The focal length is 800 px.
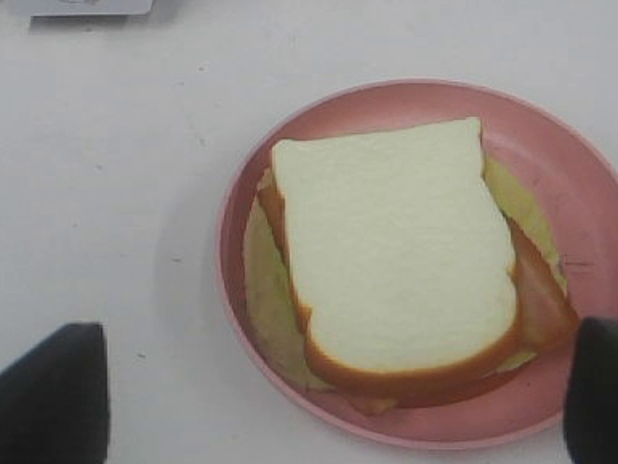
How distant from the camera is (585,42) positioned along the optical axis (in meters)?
0.495

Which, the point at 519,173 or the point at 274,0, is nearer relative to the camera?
the point at 519,173

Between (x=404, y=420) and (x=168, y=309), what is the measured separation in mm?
127

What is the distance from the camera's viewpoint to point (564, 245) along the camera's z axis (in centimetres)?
40.0

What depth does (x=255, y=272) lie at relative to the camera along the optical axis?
0.390m

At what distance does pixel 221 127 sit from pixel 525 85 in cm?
18.5

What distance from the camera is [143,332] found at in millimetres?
391

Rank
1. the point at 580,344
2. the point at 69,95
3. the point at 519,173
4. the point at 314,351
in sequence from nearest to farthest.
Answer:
the point at 580,344, the point at 314,351, the point at 519,173, the point at 69,95

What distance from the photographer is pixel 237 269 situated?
1.273 feet

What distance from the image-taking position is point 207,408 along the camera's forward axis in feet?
1.203

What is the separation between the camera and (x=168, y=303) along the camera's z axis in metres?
0.399

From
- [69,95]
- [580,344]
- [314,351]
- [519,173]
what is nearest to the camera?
[580,344]

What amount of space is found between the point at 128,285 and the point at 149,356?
0.137ft

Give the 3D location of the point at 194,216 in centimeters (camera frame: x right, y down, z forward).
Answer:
(-6.1, -0.8, 42.9)

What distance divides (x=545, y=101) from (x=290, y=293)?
0.711 ft

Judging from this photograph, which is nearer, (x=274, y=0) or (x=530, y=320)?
(x=530, y=320)

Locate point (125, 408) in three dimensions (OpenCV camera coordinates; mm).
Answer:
(-82, 78, 369)

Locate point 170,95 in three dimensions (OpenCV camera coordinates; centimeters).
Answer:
(-8.4, -8.3, 48.4)

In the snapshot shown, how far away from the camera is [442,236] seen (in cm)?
35.2

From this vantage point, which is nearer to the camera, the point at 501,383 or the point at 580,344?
the point at 580,344

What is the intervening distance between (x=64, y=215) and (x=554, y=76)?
0.975 feet

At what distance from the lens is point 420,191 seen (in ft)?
1.206

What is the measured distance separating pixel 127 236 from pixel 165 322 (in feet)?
0.190
